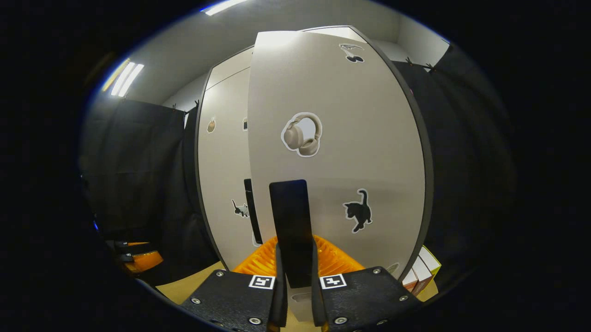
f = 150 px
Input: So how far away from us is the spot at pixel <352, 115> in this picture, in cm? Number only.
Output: 16.0
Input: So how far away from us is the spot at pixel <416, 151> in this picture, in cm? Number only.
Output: 14.5
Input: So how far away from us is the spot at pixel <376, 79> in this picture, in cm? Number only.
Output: 15.3
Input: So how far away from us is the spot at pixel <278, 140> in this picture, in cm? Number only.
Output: 17.3
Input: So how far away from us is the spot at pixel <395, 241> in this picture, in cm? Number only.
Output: 14.8
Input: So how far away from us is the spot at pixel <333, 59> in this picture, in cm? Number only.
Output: 16.0
